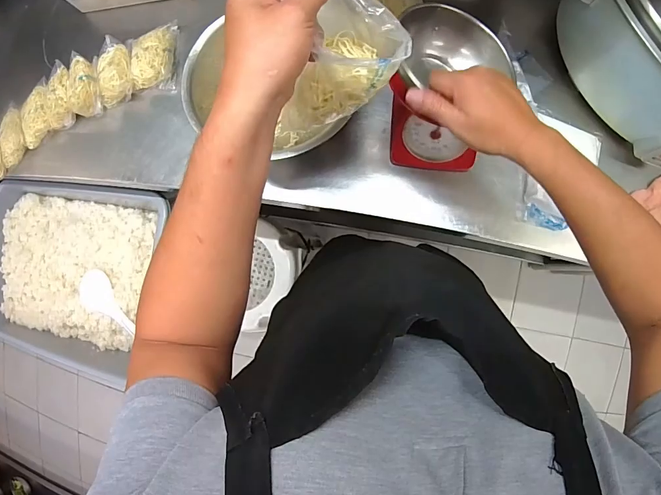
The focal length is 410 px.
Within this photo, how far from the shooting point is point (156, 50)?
0.66 meters

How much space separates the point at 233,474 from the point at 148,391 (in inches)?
4.49

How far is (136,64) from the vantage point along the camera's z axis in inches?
25.95

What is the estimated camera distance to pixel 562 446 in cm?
19.9

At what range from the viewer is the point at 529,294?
1444 mm

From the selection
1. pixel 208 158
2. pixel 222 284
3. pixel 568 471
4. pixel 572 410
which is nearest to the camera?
pixel 568 471

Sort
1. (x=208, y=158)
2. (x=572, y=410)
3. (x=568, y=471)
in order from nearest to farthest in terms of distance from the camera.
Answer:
(x=568, y=471) → (x=572, y=410) → (x=208, y=158)

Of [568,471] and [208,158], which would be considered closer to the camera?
[568,471]

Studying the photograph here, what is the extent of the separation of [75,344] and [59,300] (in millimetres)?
123

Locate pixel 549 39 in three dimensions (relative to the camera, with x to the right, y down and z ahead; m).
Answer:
(0.424, -0.425, 0.640)

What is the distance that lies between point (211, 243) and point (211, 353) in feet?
0.34

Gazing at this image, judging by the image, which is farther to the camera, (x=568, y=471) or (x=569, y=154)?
(x=569, y=154)

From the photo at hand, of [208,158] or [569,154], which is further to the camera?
[569,154]

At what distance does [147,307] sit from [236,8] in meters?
0.27

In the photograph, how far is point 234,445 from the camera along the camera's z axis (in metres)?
0.22

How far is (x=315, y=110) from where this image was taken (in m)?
0.41

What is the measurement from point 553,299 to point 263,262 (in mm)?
1140

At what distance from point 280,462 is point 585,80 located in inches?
29.24

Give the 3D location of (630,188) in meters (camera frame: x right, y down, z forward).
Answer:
(0.584, -0.134, 0.633)

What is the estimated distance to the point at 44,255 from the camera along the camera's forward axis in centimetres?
88.8

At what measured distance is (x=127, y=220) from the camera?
901 mm

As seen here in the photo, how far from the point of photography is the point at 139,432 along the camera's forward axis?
0.791ft

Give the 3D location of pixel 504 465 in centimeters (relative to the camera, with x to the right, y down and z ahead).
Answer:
(10.1, 12.4, 19.5)
